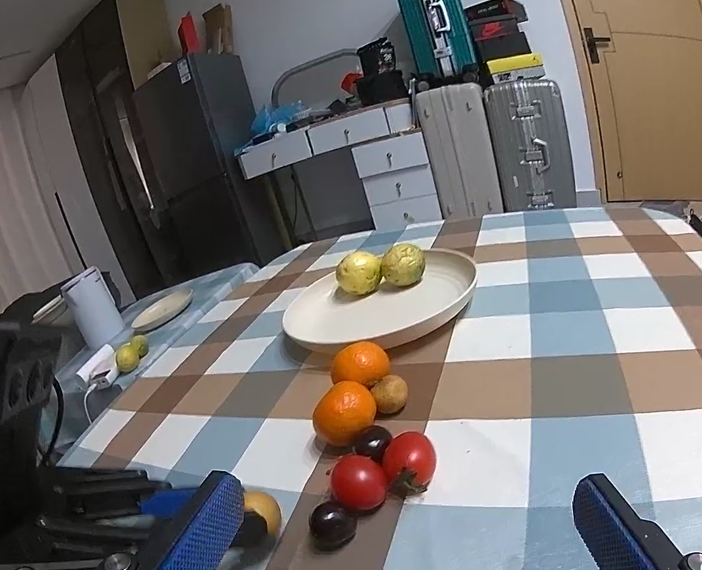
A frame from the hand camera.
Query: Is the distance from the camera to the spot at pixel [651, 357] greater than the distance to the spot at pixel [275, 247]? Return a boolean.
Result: False
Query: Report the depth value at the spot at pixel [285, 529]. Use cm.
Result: 19.4 centimeters.
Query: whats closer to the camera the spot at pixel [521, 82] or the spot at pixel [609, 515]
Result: The spot at pixel [609, 515].
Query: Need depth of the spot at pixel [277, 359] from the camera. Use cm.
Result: 38.7 centimeters.
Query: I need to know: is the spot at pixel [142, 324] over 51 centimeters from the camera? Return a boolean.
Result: True
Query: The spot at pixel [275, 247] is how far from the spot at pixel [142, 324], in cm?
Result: 152.2 centimeters.
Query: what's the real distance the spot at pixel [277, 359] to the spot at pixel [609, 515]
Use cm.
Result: 34.5 centimeters.
